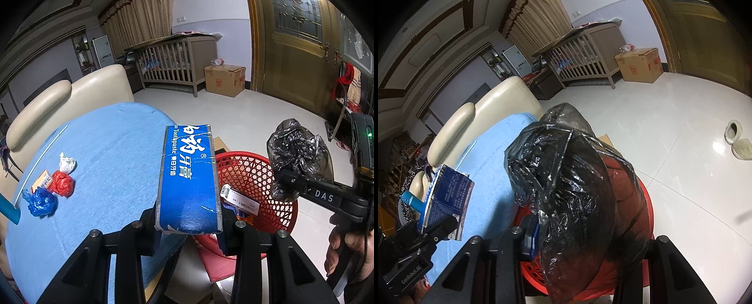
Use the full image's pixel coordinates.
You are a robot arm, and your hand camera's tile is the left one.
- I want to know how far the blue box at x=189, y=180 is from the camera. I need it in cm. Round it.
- 9 centimeters
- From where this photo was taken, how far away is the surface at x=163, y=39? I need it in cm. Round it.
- 137 centimeters
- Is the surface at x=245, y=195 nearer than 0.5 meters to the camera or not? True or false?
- true
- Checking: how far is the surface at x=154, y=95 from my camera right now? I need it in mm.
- 2121 millimeters
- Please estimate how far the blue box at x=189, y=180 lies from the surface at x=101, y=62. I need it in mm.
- 4821 millimeters
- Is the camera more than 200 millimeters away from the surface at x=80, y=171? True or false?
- true
